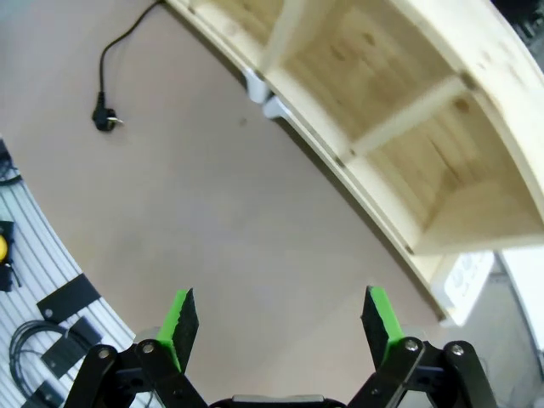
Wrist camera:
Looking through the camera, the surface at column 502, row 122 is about 22.5 cm away.
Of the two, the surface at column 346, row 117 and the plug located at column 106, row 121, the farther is the surface at column 346, row 117.
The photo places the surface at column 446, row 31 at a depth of 21.9 cm.
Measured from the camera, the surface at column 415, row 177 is 50.9 cm away.
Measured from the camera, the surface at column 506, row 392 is 148.5 cm away.
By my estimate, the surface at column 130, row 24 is 48.0 cm from the camera.
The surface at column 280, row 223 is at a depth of 49.8 cm.
